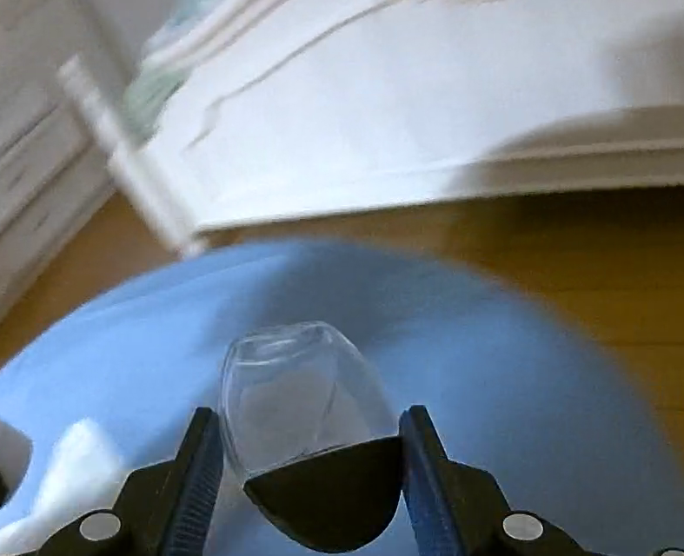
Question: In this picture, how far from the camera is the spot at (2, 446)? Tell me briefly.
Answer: 177 millimetres.

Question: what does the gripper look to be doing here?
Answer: It's holding a clear glass-like container with something dark in it, over a blue surface.

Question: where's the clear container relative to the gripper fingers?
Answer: It's between the two black gripper fingers.

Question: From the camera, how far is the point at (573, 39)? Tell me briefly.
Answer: Around 709 millimetres.

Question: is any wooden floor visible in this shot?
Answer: Yes, brown wood flooring shows in the background.

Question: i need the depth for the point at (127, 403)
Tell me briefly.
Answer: It's roughly 295 millimetres from the lens.

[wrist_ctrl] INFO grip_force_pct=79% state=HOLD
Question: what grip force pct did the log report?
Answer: 79%

